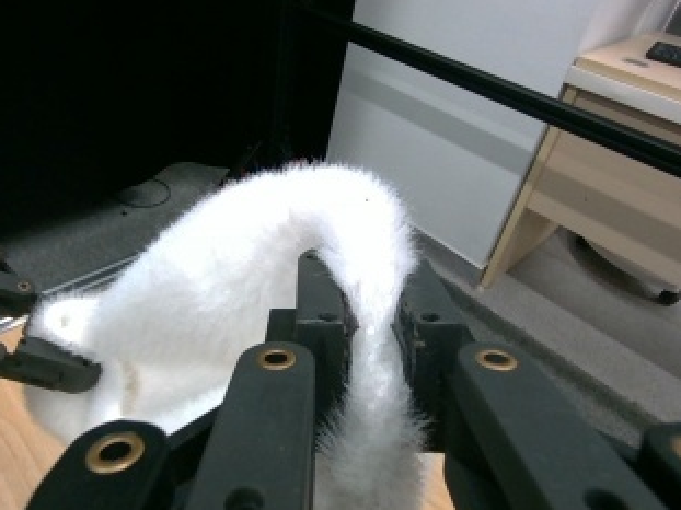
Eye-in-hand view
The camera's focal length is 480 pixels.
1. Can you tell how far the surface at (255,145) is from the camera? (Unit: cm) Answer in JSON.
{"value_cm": 151.1}
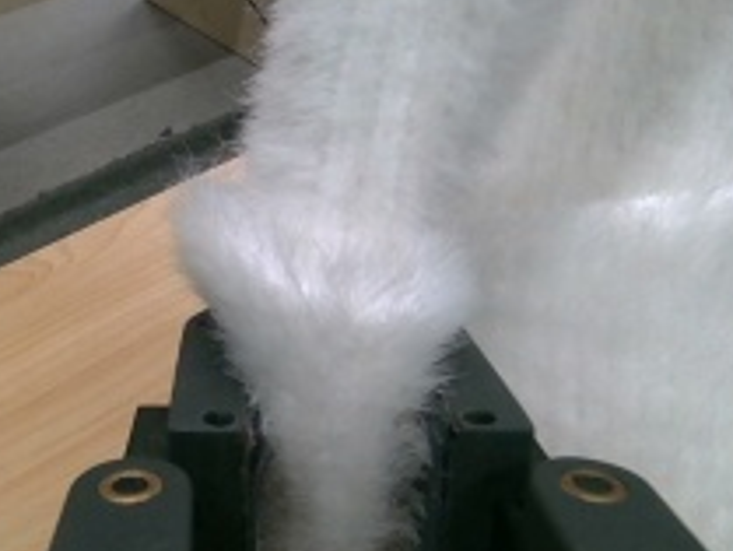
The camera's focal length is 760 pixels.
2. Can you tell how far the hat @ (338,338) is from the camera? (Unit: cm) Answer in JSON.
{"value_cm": 8.4}
